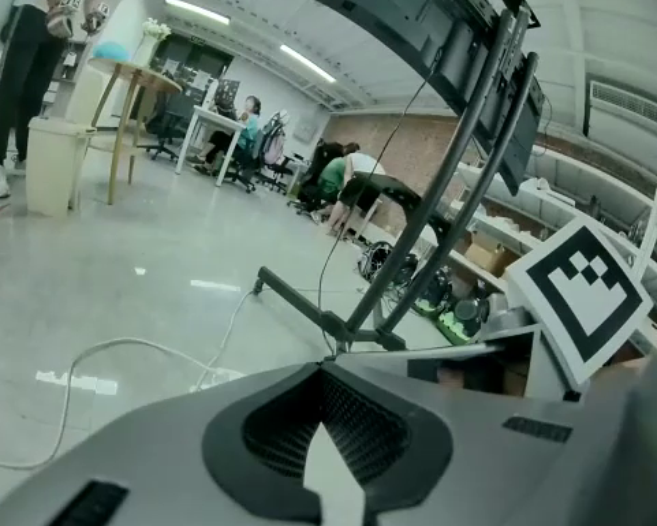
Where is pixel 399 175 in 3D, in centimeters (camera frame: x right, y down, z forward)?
(120.5, -146.8, 327.7)

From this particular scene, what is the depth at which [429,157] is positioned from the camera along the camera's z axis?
9.544 feet

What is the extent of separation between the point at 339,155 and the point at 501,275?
2796 millimetres

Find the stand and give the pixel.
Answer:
[503,130]

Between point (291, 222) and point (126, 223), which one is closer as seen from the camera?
point (126, 223)

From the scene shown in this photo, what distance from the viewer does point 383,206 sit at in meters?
3.43

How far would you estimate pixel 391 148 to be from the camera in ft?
11.51

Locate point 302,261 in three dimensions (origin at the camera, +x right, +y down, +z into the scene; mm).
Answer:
(-183, -10, 1454)

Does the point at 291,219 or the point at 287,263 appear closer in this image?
the point at 287,263

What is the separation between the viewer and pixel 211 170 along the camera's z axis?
8.058ft

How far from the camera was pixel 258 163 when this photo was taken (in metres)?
2.61

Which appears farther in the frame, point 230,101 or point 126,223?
point 230,101

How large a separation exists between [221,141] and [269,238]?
1.85 metres

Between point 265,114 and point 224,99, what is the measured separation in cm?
322.0

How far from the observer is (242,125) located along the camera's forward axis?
6.319 feet

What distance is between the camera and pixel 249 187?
2.76 metres

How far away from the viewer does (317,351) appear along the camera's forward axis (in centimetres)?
72.5

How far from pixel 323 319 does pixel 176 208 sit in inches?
47.65
